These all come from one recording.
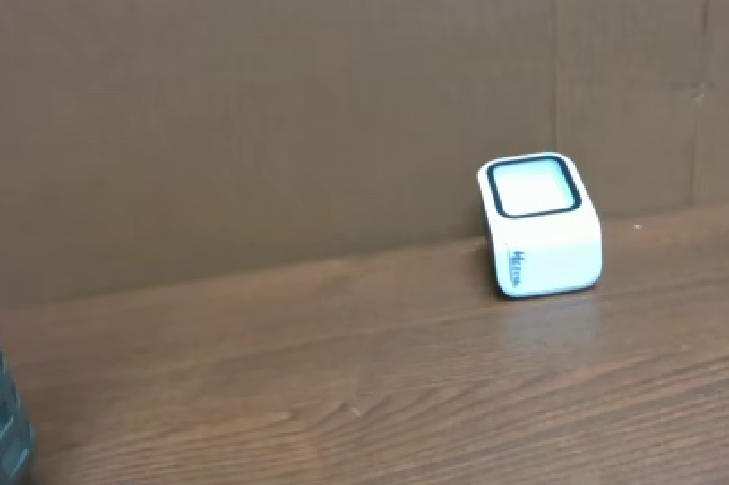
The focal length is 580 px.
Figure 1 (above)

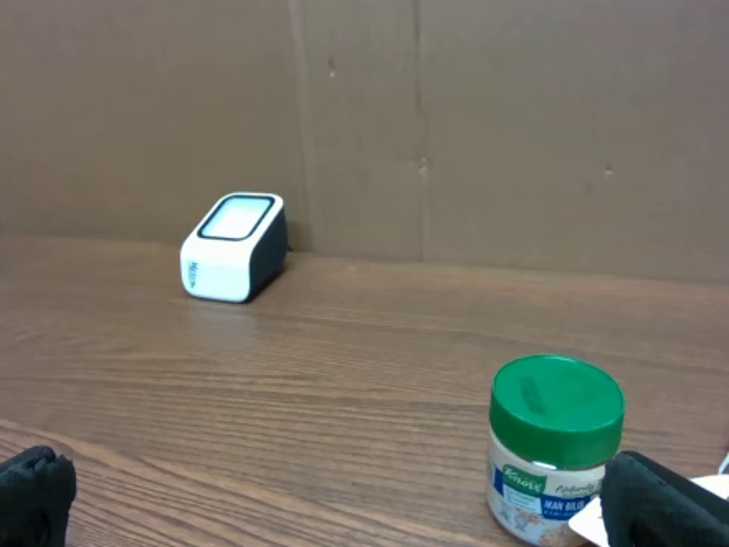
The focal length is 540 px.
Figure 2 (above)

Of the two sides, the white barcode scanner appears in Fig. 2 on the left.
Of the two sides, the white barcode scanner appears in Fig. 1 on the right.
